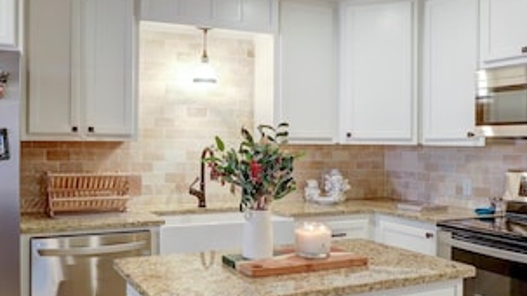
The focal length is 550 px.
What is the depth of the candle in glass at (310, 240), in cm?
194.1
